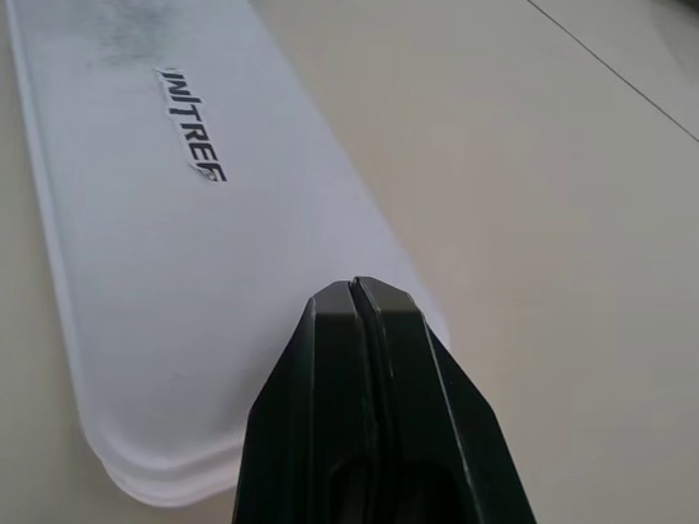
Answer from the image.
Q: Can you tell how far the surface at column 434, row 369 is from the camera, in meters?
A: around 0.066 m
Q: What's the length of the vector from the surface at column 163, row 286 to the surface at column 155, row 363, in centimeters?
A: around 1.6 cm
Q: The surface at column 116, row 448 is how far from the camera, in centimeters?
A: around 8.6 cm
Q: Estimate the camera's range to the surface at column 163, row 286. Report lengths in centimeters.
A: around 10.0 cm
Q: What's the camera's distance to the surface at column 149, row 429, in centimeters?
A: around 8.7 cm
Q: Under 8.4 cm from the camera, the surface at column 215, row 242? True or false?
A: false
